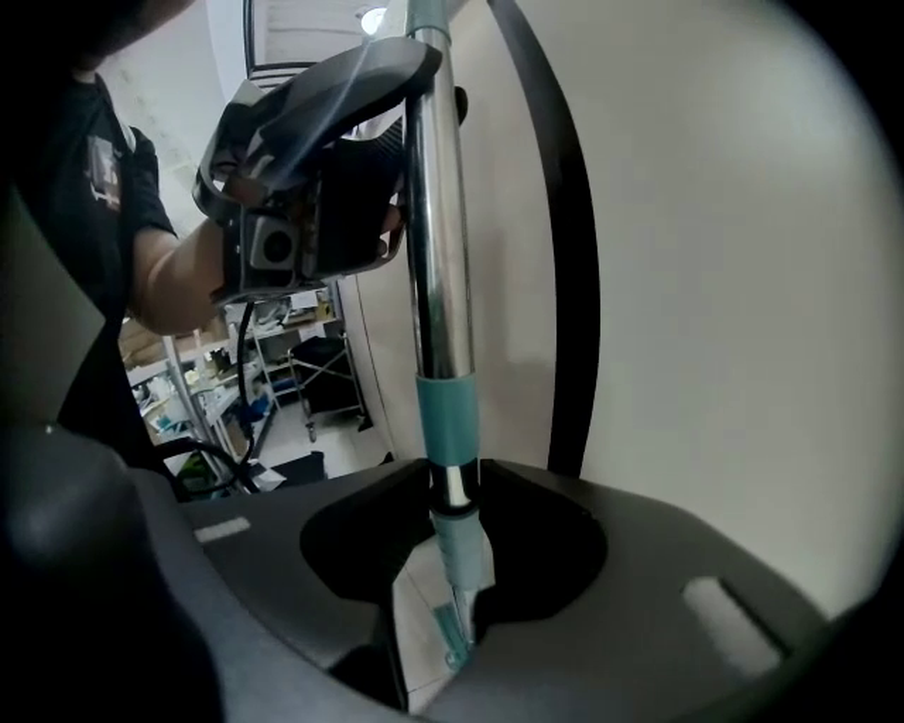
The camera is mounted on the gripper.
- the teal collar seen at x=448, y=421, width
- 24 mm
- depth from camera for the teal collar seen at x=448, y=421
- 85 mm
